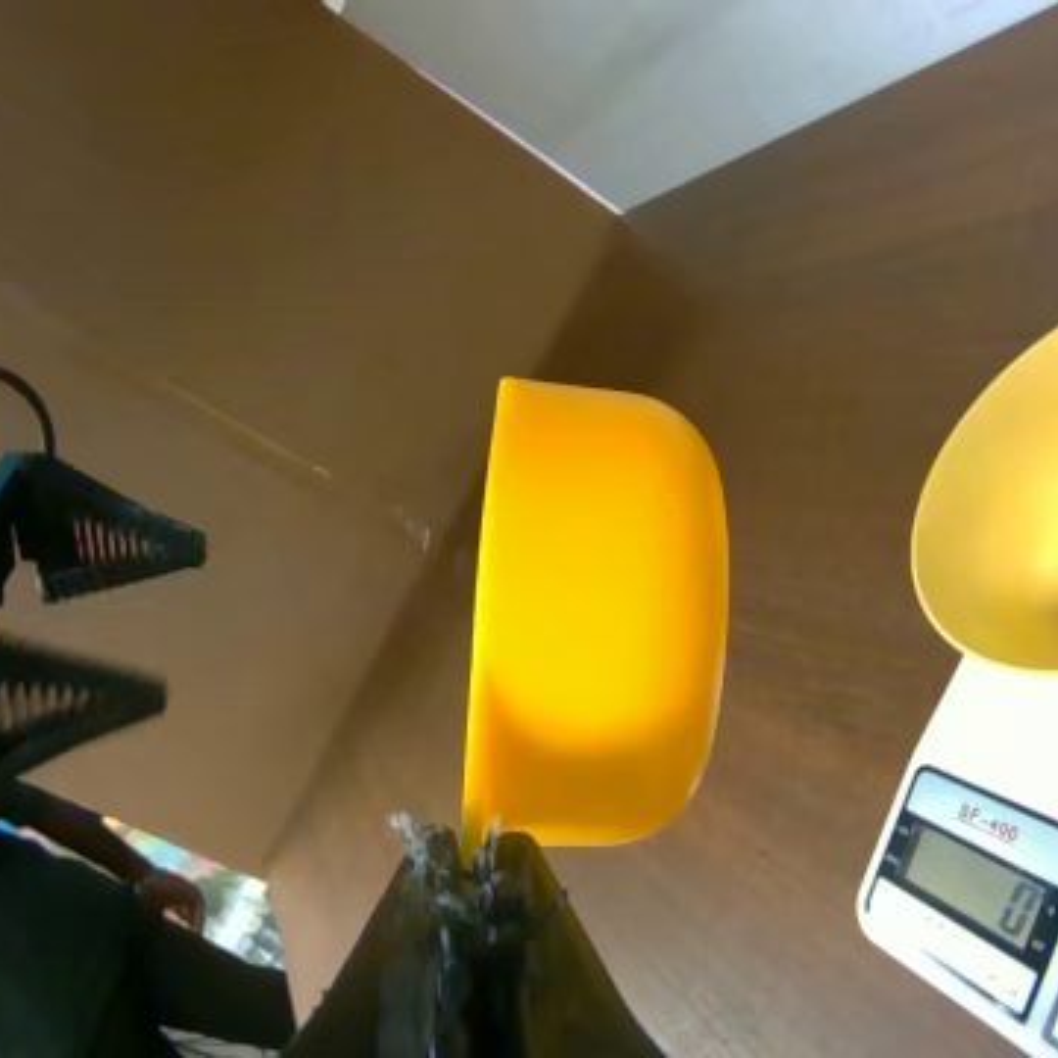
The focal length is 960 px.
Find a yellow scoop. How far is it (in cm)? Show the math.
Pixel: (598, 650)
Edges: (586, 843), (616, 392)
Apparent size = √((616 - 586)² + (843 - 392)²) = 452 px
Physical size ≈ 5.3 cm
Depth = focal length · physical size / apparent size = 960 · 5.3 / 452 = 11.3 cm
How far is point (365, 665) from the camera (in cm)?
101.5
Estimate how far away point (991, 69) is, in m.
0.556
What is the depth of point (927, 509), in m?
0.301
